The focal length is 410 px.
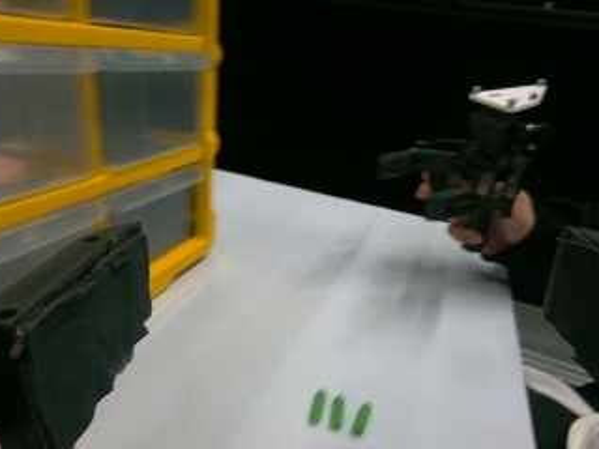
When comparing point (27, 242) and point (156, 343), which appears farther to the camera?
point (156, 343)

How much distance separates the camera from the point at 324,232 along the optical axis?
527 mm

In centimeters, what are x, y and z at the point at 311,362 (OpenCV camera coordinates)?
(1.0, 10.6, 31.2)

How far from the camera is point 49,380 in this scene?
0.061m

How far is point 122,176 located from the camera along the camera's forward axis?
0.982 ft

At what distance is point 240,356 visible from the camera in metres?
0.309

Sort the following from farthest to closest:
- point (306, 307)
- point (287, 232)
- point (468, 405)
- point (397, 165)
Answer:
1. point (287, 232)
2. point (397, 165)
3. point (306, 307)
4. point (468, 405)

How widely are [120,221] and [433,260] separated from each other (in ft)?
1.141

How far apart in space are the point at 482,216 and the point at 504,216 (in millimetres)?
67

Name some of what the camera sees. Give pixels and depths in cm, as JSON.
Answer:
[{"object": "organizer", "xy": [53, 159], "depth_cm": 25.0}]

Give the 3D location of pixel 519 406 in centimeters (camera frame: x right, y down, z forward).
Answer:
(16.1, 13.3, 29.0)

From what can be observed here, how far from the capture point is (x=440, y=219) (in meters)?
0.337

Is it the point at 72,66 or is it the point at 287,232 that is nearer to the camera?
the point at 72,66

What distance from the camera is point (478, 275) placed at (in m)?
0.465

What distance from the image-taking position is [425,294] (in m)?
0.418

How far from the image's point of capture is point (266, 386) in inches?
11.25

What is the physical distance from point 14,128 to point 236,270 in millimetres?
240

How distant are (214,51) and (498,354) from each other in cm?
36.1
